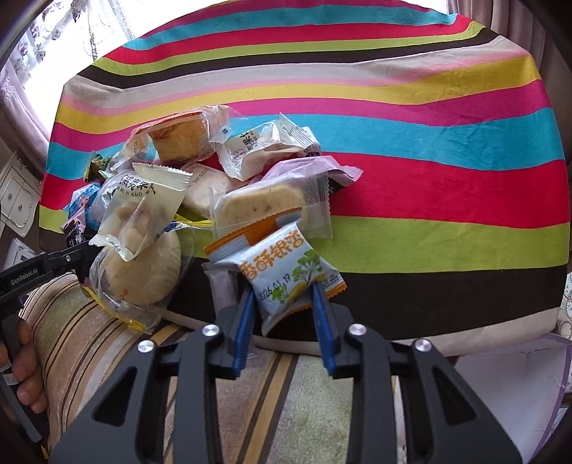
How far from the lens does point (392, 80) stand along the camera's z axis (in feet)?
0.755

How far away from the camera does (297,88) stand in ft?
0.829

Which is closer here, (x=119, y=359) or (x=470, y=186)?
(x=119, y=359)

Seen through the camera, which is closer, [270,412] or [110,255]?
[270,412]

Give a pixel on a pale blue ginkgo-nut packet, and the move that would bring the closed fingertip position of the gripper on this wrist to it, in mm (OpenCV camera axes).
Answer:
(286, 271), offset (-1, -19, -20)

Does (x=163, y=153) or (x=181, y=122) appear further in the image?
(x=163, y=153)

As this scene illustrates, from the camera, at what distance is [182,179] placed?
110 millimetres

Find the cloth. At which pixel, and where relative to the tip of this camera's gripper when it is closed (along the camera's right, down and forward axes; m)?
(429,178), offset (0.128, -0.088, 0.033)

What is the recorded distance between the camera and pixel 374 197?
0.161m

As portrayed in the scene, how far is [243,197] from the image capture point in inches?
5.34

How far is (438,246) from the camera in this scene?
13.5 centimetres

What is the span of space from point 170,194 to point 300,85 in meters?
0.254

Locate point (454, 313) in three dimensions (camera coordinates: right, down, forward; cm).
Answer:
(11.7, 5.4, 11.2)

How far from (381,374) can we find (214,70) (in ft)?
1.518

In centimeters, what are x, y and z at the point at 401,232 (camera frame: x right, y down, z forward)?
(8.4, -0.2, 14.5)

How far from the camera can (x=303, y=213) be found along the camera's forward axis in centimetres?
13.9

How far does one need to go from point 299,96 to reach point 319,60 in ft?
0.434

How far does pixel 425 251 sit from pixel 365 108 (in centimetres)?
18.1

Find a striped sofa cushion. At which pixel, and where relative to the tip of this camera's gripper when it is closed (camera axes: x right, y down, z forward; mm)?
(250,374), offset (-21, 41, -25)

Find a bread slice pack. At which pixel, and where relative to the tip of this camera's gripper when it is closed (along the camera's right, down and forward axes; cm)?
(178, 139), offset (-9.9, -12.4, 4.2)

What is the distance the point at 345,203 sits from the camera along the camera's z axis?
0.530 ft
